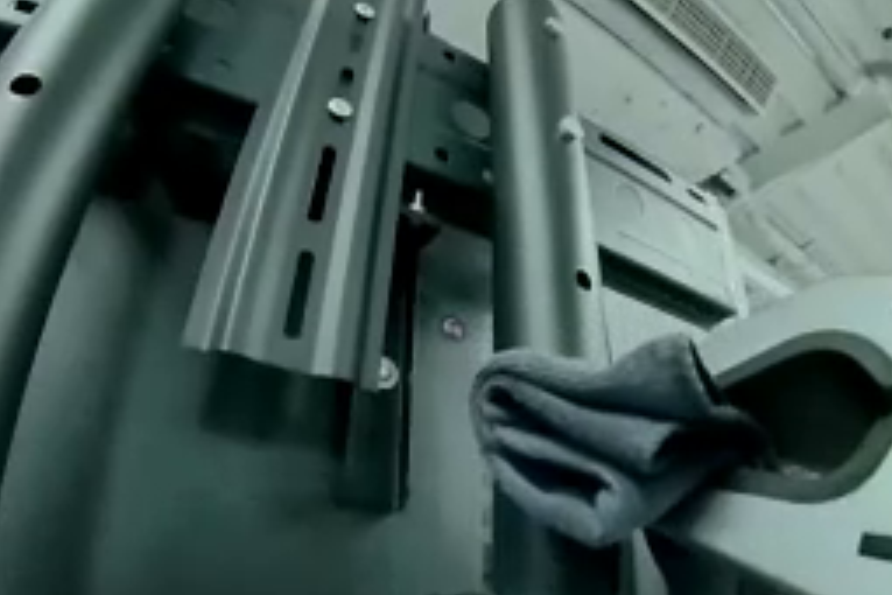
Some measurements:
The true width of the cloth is 5 cm.
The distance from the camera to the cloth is 13 cm.
